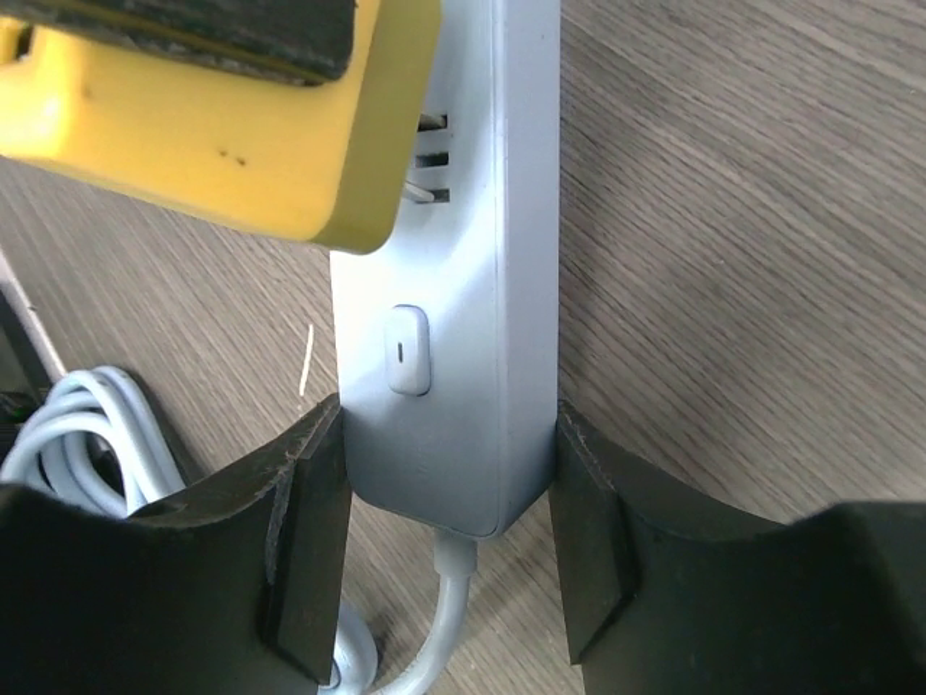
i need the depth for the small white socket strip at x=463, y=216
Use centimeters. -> 10.6
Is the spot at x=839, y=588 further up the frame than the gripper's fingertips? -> no
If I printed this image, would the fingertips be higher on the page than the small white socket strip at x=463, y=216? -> no
